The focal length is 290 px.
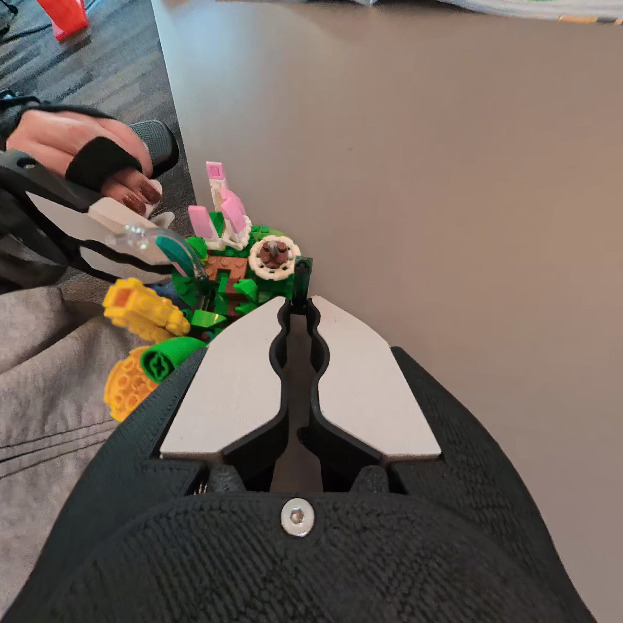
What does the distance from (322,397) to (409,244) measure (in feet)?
0.399

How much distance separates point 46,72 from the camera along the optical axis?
6.855 ft

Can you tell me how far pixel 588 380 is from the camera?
4.99 inches

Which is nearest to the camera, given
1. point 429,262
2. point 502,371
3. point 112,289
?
point 112,289

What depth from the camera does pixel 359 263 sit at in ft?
0.561

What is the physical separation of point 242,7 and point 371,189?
0.276 metres

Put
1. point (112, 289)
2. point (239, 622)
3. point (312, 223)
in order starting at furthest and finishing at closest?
1. point (312, 223)
2. point (112, 289)
3. point (239, 622)

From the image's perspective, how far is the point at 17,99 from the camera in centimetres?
188.6

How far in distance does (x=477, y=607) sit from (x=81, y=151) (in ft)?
0.760

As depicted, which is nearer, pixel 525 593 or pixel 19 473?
pixel 525 593

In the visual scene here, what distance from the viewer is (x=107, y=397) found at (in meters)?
0.121

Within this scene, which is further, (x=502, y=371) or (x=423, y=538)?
(x=502, y=371)

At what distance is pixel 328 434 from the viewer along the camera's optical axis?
0.227 ft

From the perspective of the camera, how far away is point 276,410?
2.87 inches

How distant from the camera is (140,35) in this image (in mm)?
1909

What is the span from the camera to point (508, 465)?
0.062 meters

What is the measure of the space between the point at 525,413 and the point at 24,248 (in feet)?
1.185

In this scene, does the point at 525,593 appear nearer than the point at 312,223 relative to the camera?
Yes

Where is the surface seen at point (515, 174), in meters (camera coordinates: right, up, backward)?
(0.113, 0.076, -0.166)

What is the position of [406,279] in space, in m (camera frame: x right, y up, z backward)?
(0.052, 0.017, -0.161)

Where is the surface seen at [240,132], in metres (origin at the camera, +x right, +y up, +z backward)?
(-0.058, 0.145, -0.234)

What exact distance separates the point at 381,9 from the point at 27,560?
0.422m

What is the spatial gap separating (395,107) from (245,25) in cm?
20.1
